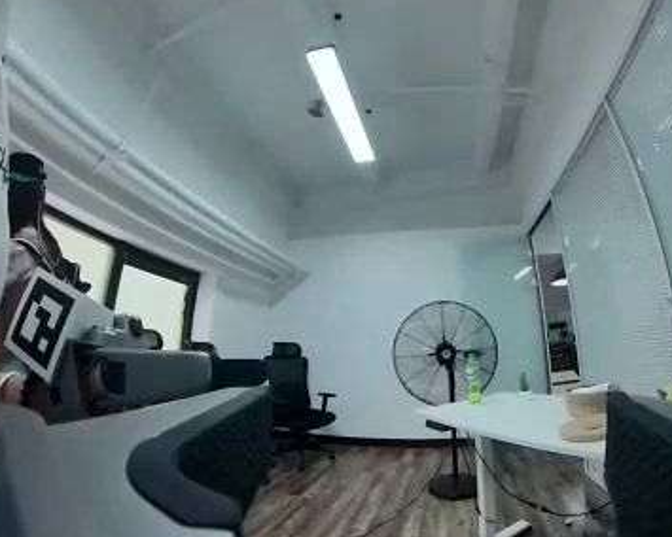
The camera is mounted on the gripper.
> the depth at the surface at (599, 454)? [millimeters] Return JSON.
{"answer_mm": 395}
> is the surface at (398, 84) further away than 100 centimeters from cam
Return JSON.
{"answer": true}
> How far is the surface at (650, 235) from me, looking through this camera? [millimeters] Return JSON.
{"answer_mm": 803}
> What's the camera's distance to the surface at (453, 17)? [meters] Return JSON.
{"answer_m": 1.680}
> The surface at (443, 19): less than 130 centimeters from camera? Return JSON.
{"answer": false}
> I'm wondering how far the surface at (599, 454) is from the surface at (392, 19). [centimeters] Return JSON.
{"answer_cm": 282.1}
